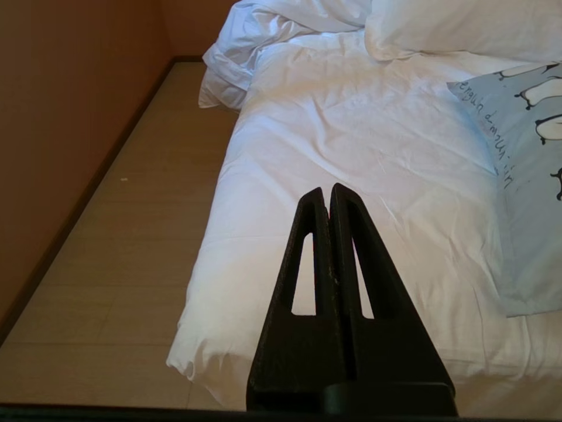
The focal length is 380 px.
Between the spot at (530, 93) and the spot at (144, 395), the nearer to the camera turns out to be the spot at (530, 93).
Between the spot at (104, 144) and the spot at (555, 384), the nearer to the camera turns out to be the spot at (555, 384).
Between the spot at (206, 349) and the spot at (195, 41), the nearer to the camera turns out to be the spot at (206, 349).
